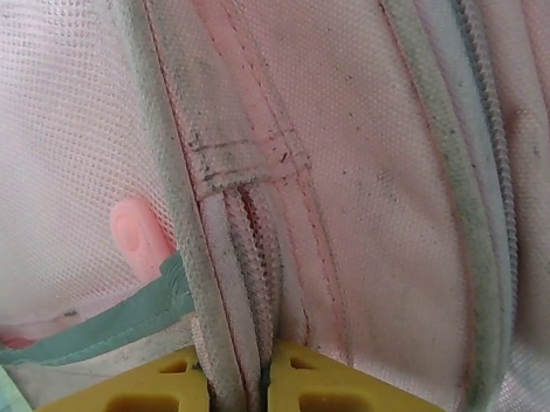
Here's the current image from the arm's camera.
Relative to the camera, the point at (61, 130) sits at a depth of 105 millimeters.
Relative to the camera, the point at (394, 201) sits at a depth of 94 millimeters.
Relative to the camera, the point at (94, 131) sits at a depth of 98 millimeters.
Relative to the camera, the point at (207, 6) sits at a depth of 83 millimeters.
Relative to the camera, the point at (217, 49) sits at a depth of 84 millimeters.
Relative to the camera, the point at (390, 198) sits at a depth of 94 millimeters.
